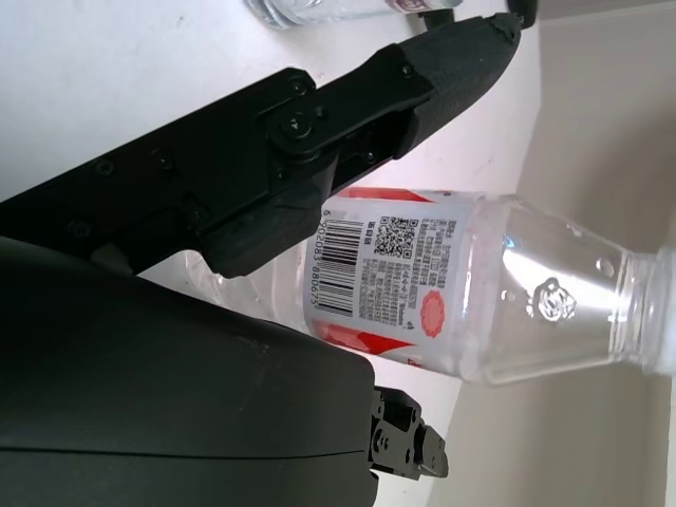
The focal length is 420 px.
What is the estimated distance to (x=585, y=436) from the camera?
601mm

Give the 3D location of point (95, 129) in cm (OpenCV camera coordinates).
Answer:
(-7.6, -3.8, 12.4)

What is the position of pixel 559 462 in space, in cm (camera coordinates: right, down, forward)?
(30.9, 30.2, 59.8)

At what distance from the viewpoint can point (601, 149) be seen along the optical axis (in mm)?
777

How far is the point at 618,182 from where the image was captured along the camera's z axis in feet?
2.484

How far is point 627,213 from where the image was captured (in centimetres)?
73.8

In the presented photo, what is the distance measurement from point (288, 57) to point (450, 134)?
262mm

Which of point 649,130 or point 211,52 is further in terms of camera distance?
point 649,130

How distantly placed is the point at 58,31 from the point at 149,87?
28mm

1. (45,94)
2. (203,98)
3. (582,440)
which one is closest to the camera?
(45,94)

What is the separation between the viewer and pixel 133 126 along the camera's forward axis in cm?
13.4

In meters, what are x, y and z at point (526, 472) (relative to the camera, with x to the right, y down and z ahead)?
(0.262, 0.318, 0.599)

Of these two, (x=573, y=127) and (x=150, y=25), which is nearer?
(x=150, y=25)

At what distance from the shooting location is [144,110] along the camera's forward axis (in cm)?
13.6

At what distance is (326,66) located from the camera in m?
0.212

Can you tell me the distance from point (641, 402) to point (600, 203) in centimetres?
34.6

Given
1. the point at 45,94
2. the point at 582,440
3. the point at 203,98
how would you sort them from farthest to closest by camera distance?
1. the point at 582,440
2. the point at 203,98
3. the point at 45,94

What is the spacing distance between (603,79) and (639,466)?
69.6cm

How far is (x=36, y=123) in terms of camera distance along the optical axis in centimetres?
11.1

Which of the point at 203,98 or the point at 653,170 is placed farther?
the point at 653,170

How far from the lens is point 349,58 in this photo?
227mm

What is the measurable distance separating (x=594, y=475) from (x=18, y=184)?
73.0 cm

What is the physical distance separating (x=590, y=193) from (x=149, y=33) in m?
0.809
